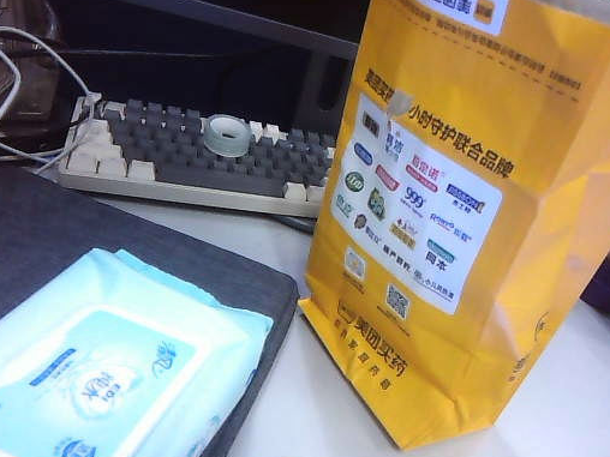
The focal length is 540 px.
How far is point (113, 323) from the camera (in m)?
0.287
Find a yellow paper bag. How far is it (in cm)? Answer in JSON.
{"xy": [497, 187], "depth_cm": 26.3}
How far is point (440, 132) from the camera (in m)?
0.278
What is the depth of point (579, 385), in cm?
47.7
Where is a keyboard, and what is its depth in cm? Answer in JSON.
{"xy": [201, 158], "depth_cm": 53.3}
